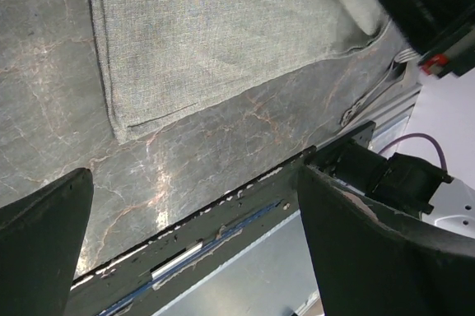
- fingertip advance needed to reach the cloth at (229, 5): 16.7 cm
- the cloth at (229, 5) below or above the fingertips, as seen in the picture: Above
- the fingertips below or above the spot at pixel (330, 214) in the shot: Above
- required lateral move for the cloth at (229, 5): Right
